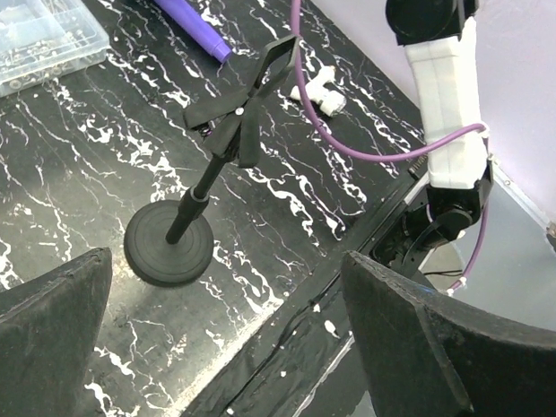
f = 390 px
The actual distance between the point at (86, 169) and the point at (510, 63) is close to 0.70 m.
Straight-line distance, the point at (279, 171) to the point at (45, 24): 0.37 m.
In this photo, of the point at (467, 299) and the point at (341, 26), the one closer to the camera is the point at (467, 299).
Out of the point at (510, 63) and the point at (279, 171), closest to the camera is the point at (279, 171).
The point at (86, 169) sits 0.46 m from the camera.
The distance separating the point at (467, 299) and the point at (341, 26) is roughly 0.56 m.
